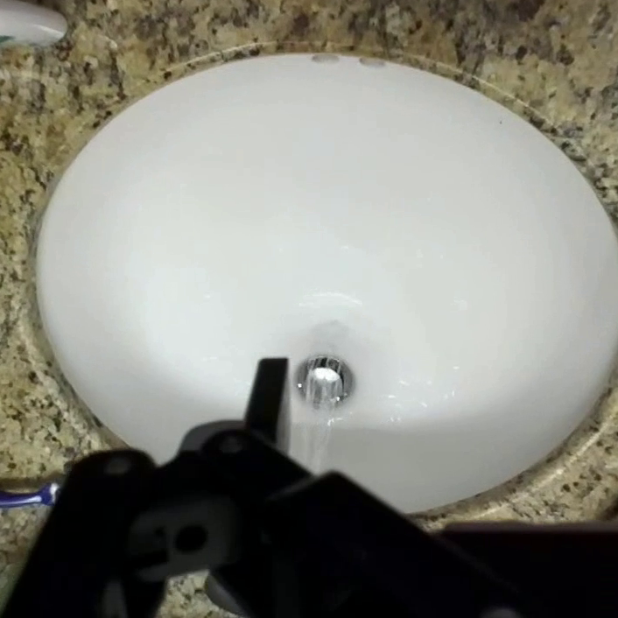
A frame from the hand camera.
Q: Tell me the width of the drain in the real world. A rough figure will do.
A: 40 millimeters
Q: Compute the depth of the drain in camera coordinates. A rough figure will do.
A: 465 millimeters
